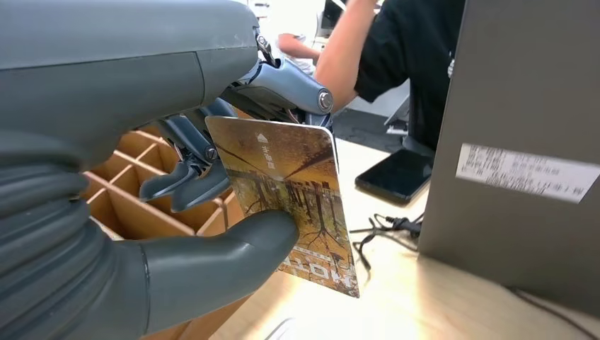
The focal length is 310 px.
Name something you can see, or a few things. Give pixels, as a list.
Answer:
- card (293, 198)

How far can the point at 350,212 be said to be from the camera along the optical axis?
385 millimetres
